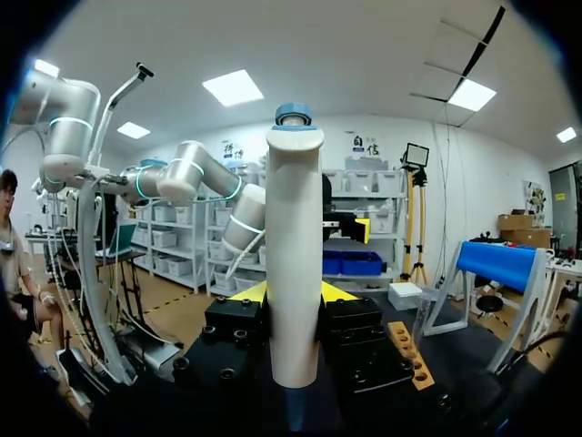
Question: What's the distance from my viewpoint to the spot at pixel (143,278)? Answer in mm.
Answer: 2347 millimetres

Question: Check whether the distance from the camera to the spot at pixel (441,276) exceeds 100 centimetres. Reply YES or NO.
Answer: YES

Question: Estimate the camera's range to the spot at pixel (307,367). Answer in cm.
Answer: 9.5 centimetres

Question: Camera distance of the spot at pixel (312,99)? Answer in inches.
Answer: 87.1 inches

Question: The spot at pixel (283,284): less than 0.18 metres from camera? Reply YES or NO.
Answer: YES

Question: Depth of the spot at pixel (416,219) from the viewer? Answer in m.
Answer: 2.146 metres

